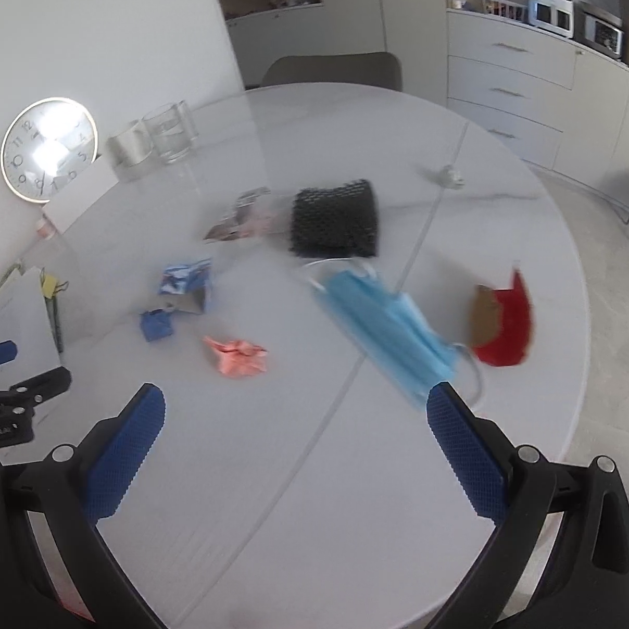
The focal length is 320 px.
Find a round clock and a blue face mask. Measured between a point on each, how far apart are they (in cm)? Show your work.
Round clock: at (51, 142), depth ≈ 52.0 cm
Blue face mask: at (387, 323), depth ≈ 28.5 cm
Gap across the image ≈ 75.5 cm
Depth gap = 52.0 - 28.5 = 23.5 cm
Straight-line distance = √(gap across the image² + depth gap²) = √(75.5² + 23.5²) = 79.1 cm
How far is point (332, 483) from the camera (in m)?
0.237
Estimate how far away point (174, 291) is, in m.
0.343
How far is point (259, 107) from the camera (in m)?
0.755
